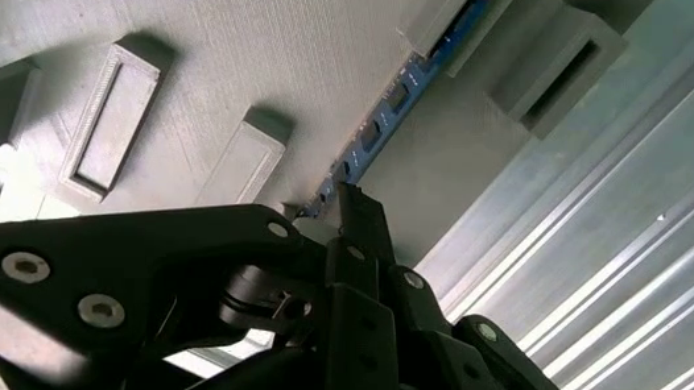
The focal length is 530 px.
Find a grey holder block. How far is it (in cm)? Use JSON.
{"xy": [136, 66], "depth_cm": 16.7}
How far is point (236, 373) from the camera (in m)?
0.081
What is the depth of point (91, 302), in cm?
7.5
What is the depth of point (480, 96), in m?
0.179
